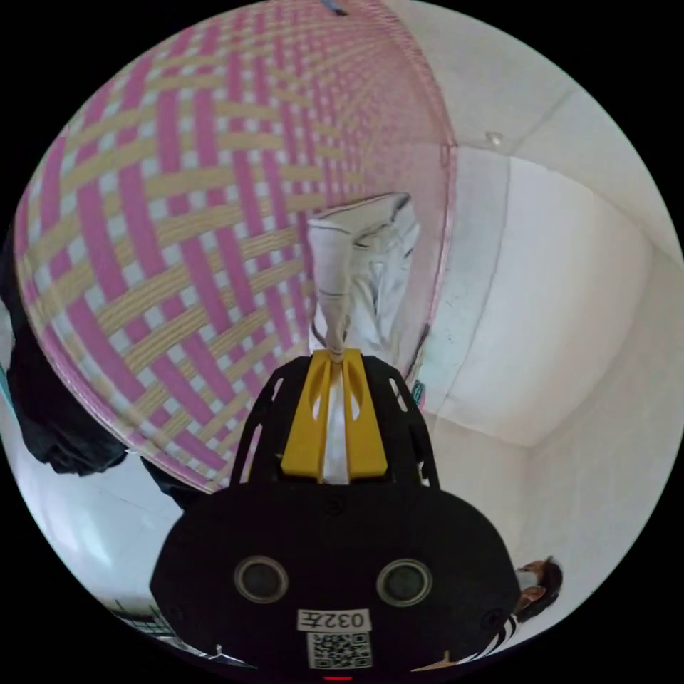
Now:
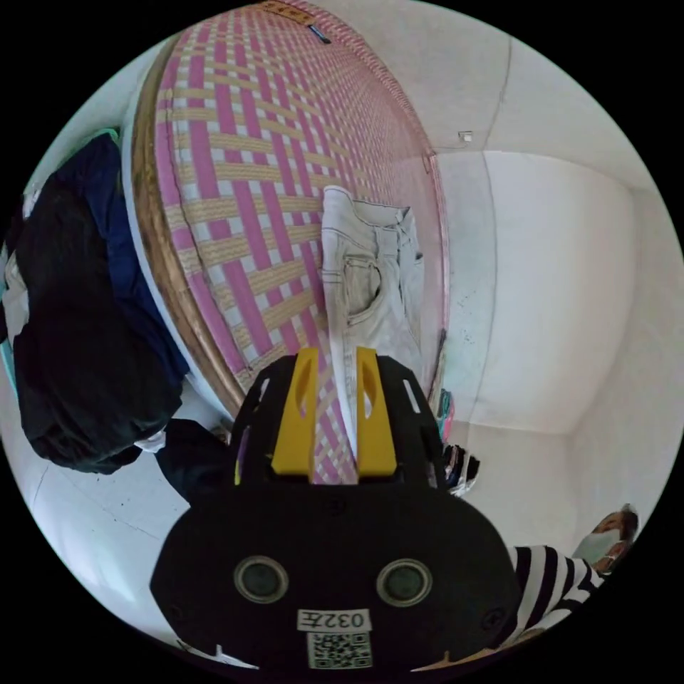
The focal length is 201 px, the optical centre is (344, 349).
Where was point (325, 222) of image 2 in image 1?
moved
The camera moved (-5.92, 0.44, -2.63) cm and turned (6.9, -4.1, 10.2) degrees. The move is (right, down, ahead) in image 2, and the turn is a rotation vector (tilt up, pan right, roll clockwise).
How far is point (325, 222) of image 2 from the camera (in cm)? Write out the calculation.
Match in image 1: it moved, so can't triangulate
Estimated depth: about 18.6 cm
